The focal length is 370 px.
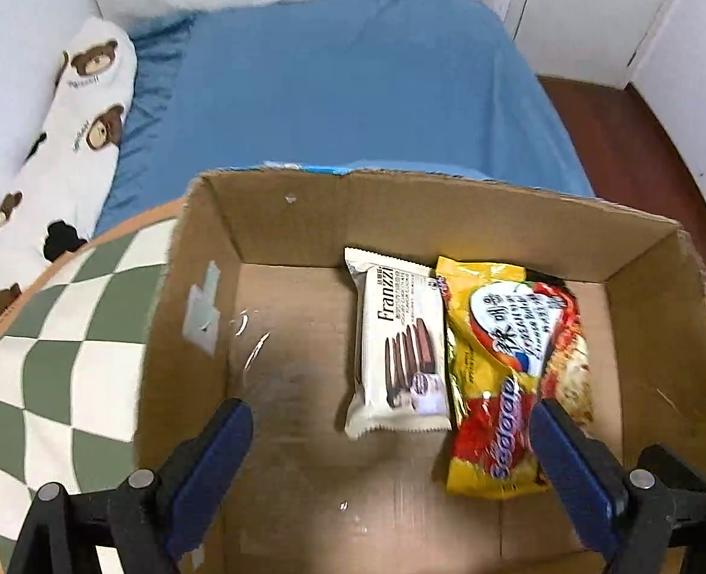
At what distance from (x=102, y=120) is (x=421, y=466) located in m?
1.125

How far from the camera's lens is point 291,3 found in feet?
3.387

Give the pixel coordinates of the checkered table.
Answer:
[60, 358]

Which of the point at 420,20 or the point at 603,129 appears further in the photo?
the point at 603,129

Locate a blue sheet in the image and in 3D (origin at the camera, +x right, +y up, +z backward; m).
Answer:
(339, 90), at (-0.043, 0.496, -0.849)

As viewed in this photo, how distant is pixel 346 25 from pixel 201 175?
109.1cm

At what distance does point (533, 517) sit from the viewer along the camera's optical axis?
21.2 centimetres

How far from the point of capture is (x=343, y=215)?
221mm

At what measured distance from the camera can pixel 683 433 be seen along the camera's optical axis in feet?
0.581

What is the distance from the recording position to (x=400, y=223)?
0.742 feet

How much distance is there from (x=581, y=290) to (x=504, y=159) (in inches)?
21.84

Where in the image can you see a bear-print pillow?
[78, 126]

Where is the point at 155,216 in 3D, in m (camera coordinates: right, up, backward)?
(-0.213, 0.076, -0.357)

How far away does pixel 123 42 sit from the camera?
0.866 meters

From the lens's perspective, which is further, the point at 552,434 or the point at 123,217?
the point at 123,217

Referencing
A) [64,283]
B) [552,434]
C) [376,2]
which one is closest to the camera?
[552,434]

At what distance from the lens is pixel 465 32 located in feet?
3.115

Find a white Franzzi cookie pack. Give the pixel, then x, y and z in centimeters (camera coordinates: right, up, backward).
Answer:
(399, 344), at (2.9, -3.6, -22.7)

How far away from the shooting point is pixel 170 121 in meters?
0.846

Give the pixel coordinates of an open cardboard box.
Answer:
(193,272)

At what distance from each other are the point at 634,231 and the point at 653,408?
0.468 feet

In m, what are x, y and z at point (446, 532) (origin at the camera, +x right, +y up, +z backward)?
(0.061, -0.169, -0.210)
